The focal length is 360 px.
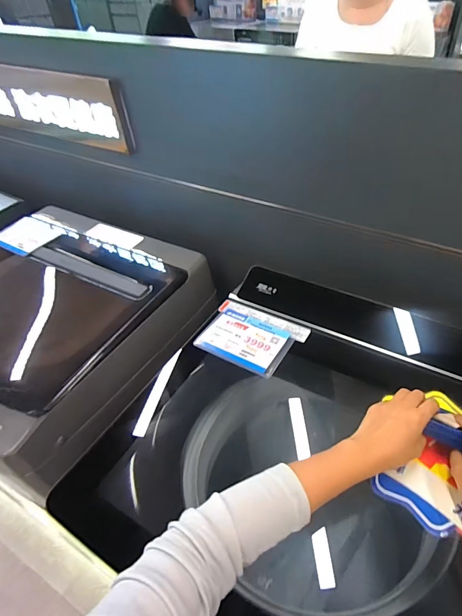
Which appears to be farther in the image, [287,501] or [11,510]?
[11,510]

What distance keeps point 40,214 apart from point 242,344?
77.4cm

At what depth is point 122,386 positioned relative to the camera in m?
0.741

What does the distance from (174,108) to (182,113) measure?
2.0 cm

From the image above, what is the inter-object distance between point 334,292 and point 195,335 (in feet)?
0.910

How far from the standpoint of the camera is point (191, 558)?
303 mm

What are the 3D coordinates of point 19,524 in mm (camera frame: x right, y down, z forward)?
(-849, 899, 1510)

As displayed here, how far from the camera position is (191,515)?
0.348 m

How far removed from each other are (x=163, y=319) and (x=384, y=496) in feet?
1.788

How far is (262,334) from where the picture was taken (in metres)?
0.654

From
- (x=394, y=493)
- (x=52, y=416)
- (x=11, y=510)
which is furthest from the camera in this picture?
(x=11, y=510)

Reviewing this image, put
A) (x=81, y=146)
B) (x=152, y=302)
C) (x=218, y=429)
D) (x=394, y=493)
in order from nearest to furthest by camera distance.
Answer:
1. (x=394, y=493)
2. (x=218, y=429)
3. (x=152, y=302)
4. (x=81, y=146)

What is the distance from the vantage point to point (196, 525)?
33.5 cm

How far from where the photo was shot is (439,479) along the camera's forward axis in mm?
424

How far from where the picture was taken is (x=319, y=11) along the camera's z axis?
1349 millimetres

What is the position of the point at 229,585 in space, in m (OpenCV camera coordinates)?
(0.001, 0.269, 0.324)

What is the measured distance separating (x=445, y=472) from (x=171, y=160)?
2.941 feet

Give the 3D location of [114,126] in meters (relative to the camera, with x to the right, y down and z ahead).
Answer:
(-0.257, -0.413, 0.921)

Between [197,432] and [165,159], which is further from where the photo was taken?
[165,159]

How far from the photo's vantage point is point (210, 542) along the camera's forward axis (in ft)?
1.051

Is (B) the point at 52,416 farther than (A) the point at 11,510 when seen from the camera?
No

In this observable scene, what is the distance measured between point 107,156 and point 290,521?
0.951m

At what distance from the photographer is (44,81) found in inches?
37.33
